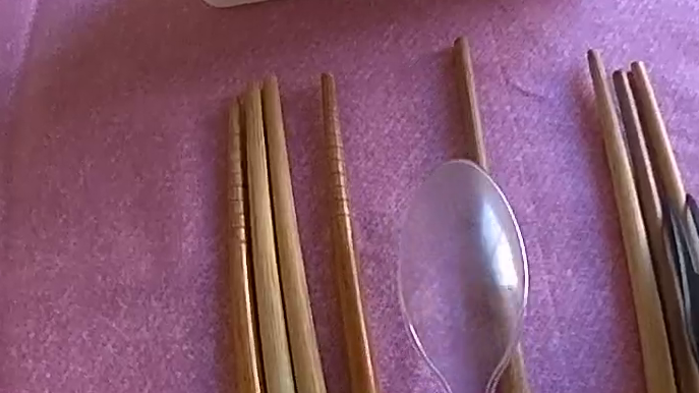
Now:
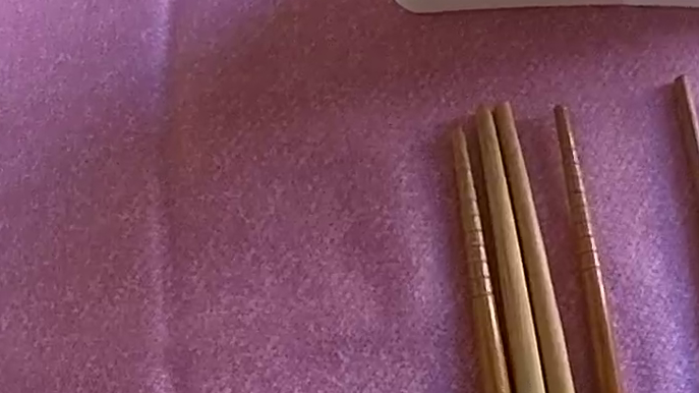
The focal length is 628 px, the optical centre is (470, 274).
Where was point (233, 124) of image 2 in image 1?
[62, 112]
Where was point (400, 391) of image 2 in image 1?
[166, 334]
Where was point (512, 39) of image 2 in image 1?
[299, 21]
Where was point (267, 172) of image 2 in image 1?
[81, 150]
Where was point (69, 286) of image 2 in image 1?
out of view
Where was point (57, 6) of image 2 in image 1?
out of view
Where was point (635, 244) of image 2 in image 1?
[395, 195]
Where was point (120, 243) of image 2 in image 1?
out of view
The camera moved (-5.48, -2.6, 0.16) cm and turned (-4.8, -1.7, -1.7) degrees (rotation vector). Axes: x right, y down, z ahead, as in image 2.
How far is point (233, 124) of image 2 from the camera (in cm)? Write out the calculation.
Match in image 1: (62, 112)
Lens distortion: too large to triangulate
Depth by eye ≈ 15.2 cm
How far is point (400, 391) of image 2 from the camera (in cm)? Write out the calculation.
Match in image 1: (166, 334)
Lens distortion: too large to triangulate
Depth by eye ≈ 14.2 cm
